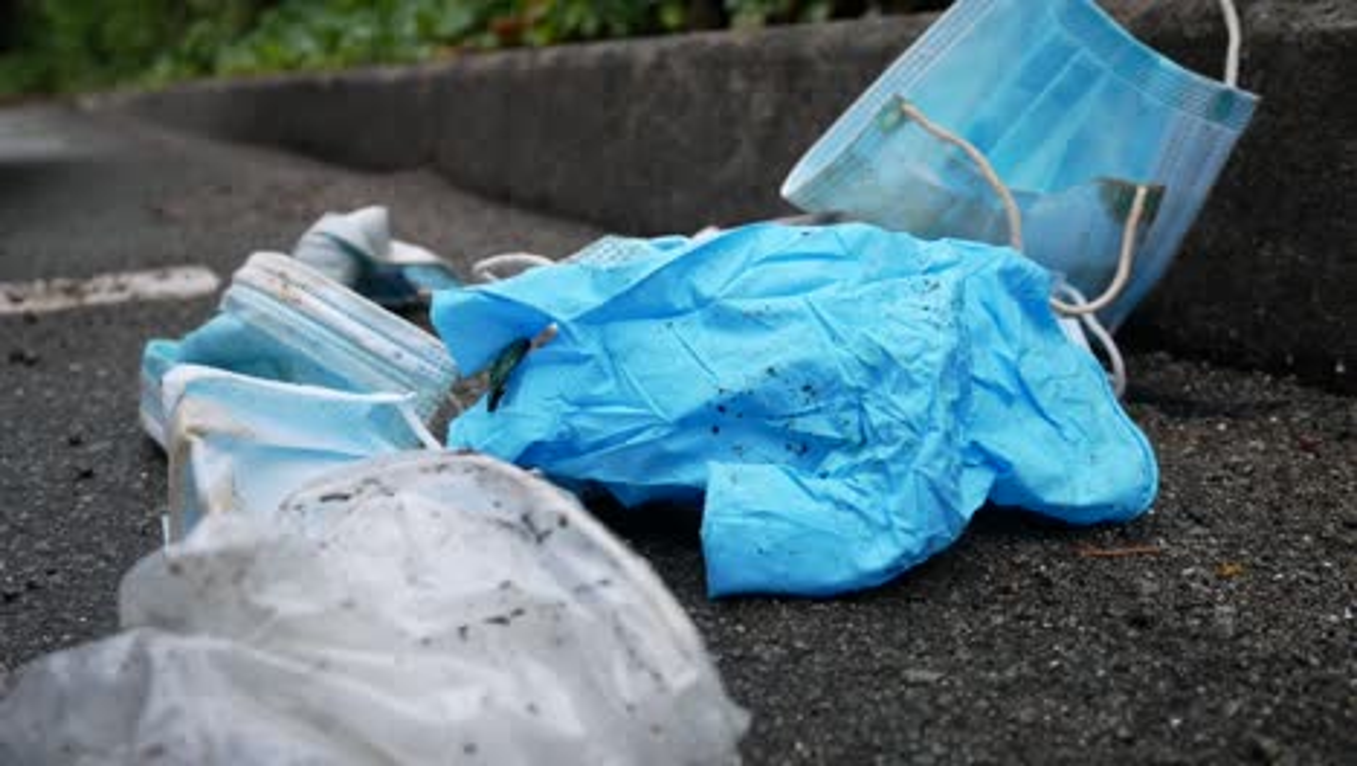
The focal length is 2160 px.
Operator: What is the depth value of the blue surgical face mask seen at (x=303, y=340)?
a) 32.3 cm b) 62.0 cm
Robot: b) 62.0 cm
